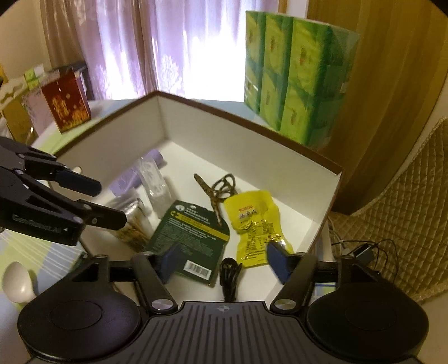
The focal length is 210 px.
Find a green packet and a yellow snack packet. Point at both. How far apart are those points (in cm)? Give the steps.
Green packet: pixel (193, 235), depth ≈ 26.1 cm
Yellow snack packet: pixel (252, 224), depth ≈ 27.8 cm
Difference across the image ≈ 7.8 cm
Depth difference = 27.8 − 26.1 = 1.7 cm
Distance = √(difference across the image² + depth difference²) = √(7.8² + 1.7²) = 8.0 cm
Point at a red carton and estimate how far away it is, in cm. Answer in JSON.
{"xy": [67, 104], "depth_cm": 40.8}
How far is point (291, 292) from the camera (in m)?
0.063
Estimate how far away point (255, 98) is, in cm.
46.9
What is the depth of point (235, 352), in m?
0.039
